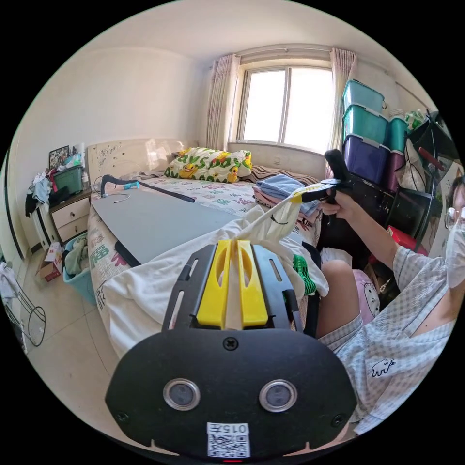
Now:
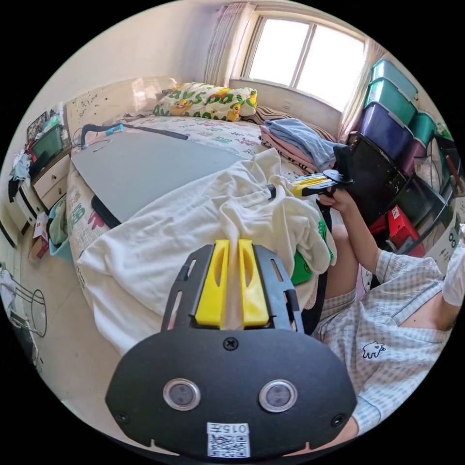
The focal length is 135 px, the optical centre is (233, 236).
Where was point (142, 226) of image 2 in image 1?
[158, 267]
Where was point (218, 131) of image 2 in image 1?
[219, 193]
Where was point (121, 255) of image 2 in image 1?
[141, 285]
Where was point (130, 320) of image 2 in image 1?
[142, 331]
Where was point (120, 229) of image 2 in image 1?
[142, 268]
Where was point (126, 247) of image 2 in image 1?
[145, 280]
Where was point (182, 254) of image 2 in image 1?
hidden
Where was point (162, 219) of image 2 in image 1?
[174, 263]
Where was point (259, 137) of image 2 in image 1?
[253, 196]
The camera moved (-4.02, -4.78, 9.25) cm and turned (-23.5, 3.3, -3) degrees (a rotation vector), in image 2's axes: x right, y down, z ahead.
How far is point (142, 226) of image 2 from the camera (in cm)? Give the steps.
In image 1: (158, 267)
Lens distortion: too large to triangulate
Depth by eye ~ 26.8 cm
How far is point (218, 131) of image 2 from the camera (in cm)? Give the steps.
In image 1: (219, 193)
Lens distortion: too large to triangulate
Depth by eye ~ 81.8 cm
